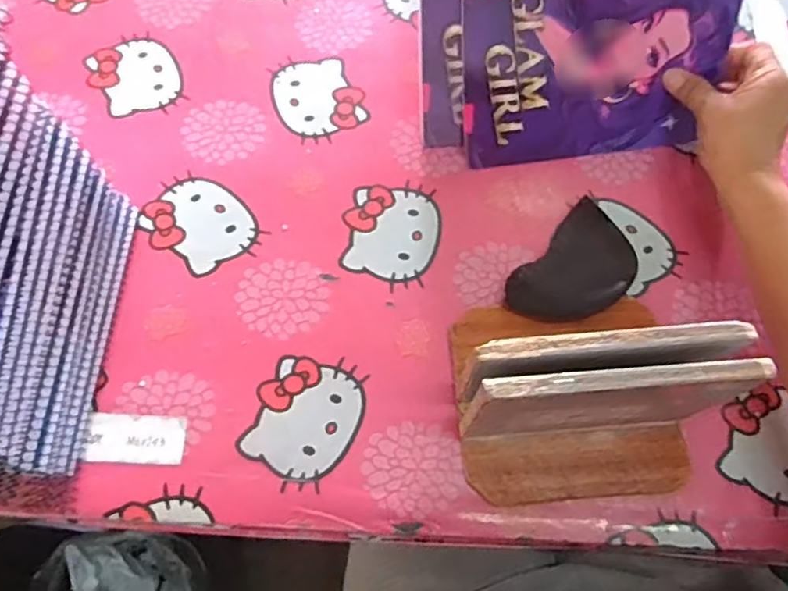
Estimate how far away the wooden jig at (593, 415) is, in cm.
36.4
